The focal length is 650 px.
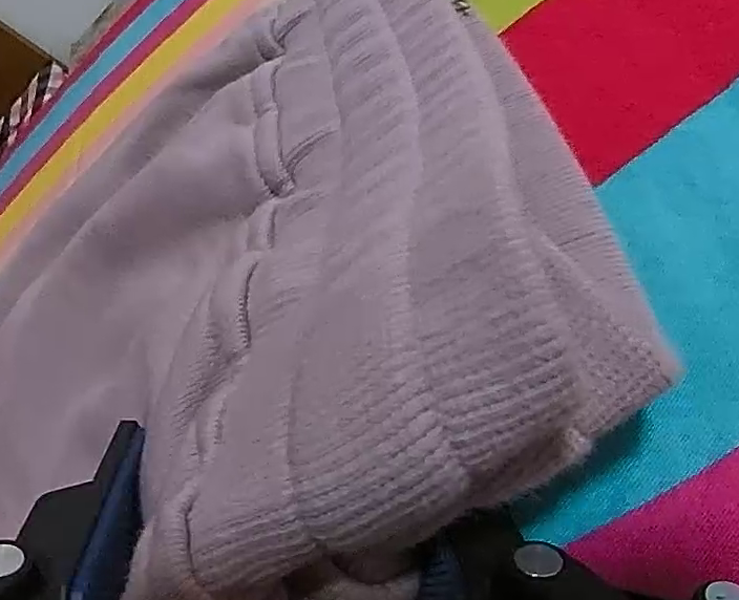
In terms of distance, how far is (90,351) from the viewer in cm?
19.7

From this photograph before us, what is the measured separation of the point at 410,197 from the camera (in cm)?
11.6

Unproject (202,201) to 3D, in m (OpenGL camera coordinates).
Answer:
(-0.046, 0.027, -0.175)

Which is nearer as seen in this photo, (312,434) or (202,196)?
(312,434)

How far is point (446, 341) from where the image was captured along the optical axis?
9.2cm

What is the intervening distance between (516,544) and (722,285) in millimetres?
61

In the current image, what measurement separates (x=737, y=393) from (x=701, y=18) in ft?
0.311

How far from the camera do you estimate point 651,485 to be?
0.331 feet

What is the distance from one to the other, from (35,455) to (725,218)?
0.688ft

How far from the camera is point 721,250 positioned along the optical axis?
0.112m

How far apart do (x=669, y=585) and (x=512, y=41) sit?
14.5cm

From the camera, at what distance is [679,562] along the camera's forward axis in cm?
9.2

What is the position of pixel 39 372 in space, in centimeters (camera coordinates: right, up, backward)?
(-11.9, -2.8, -21.4)

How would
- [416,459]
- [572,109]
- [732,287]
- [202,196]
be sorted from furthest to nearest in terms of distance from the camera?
[202,196]
[572,109]
[732,287]
[416,459]

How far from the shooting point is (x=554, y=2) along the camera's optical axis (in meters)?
0.170

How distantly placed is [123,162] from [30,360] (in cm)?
8.5

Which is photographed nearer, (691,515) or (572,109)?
(691,515)

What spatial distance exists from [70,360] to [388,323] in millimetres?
150

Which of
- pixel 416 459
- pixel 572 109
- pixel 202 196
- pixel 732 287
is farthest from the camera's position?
pixel 202 196

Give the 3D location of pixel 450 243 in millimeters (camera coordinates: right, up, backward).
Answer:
(13, 9, -102)

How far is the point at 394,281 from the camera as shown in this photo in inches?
4.08

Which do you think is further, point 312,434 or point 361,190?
point 361,190

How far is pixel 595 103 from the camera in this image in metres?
0.146
